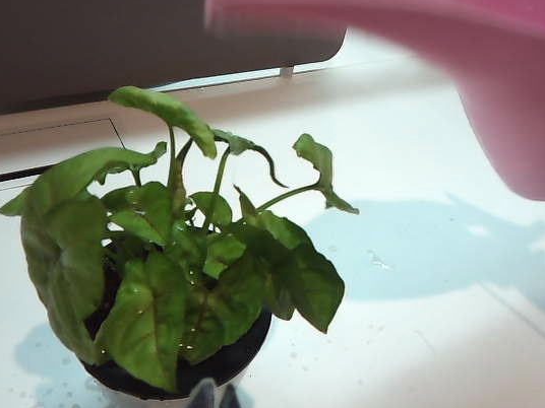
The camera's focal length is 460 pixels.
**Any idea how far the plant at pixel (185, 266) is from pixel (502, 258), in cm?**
Straight line: 46.4 cm.

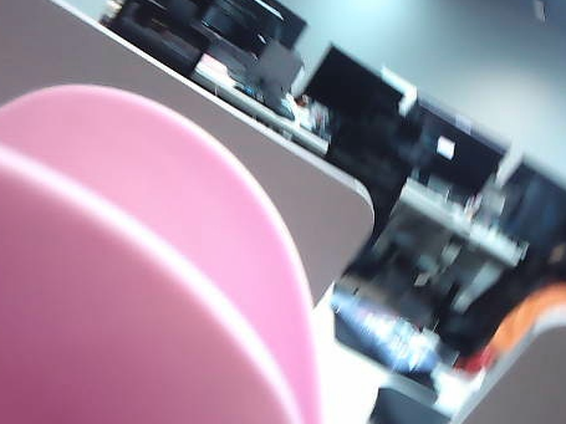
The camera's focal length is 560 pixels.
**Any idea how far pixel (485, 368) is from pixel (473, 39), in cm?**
Straight line: 401.4 cm.

